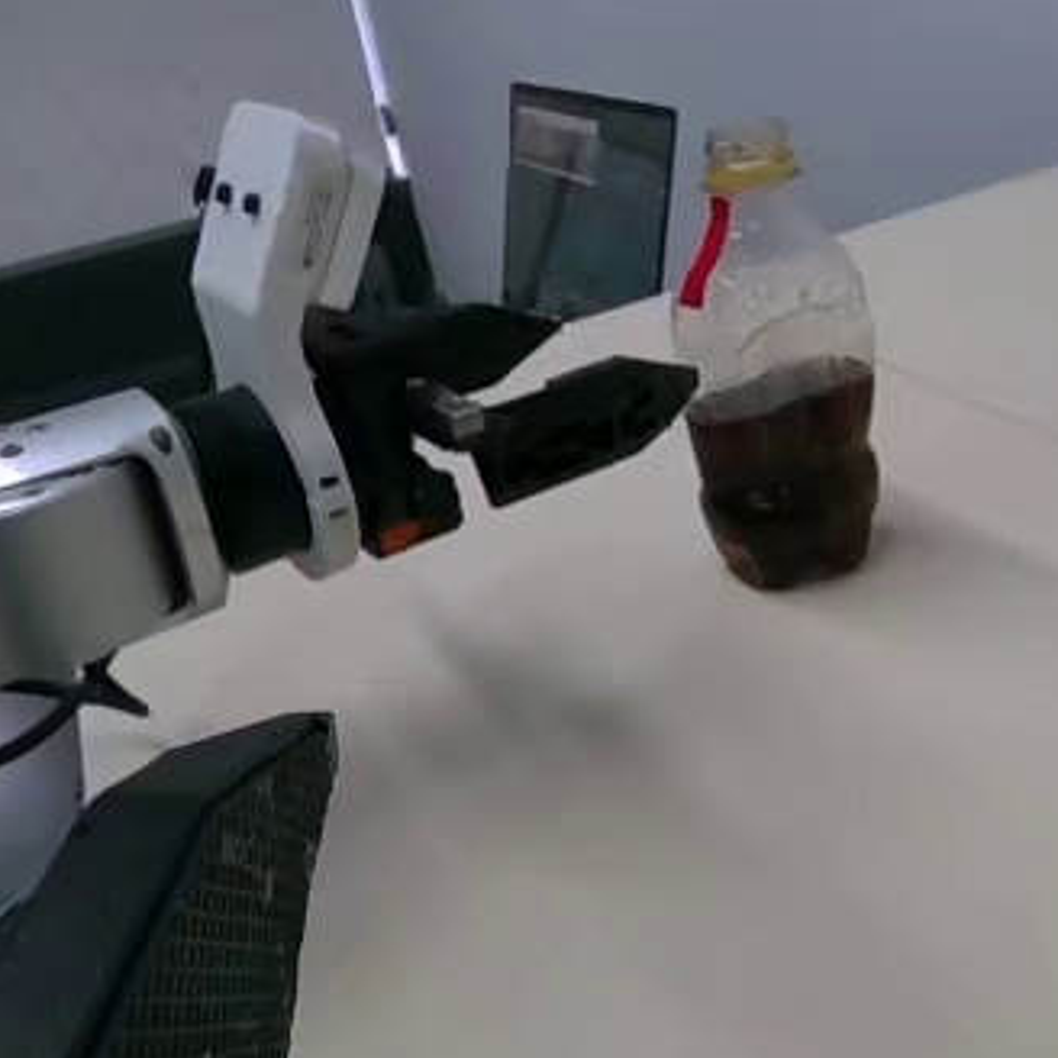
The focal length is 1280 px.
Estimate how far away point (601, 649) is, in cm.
43.9
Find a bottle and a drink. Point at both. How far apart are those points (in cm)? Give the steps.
Bottle: pixel (775, 311), depth ≈ 38.5 cm
Drink: pixel (788, 469), depth ≈ 40.6 cm
Difference in the image plane ≈ 4.6 cm
Depth difference = 40.6 - 38.5 = 2.1 cm
Total distance = √(difference in the image plane² + depth difference²) = √(4.6² + 2.1²) = 5.1 cm
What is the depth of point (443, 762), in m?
0.400
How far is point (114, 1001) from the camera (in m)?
0.062
